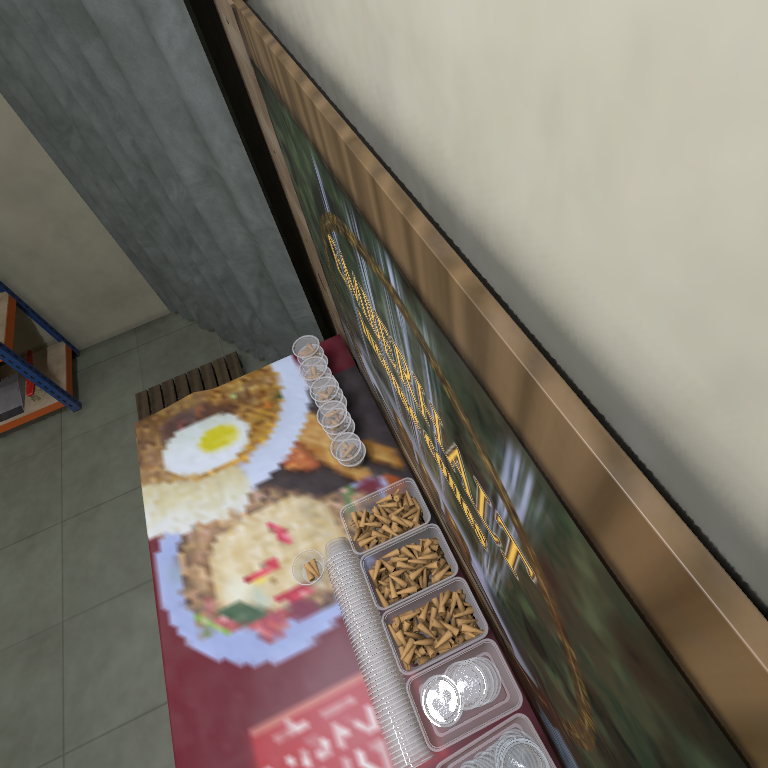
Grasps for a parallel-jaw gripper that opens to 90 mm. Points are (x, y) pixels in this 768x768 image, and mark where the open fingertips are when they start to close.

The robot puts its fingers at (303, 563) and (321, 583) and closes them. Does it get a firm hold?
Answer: Yes

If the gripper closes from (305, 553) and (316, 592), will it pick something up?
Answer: Yes

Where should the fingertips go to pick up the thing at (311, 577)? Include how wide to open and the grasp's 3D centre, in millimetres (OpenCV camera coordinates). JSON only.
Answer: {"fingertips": [[301, 576], [324, 566]], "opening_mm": 48, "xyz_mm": [-139, 366, 914]}

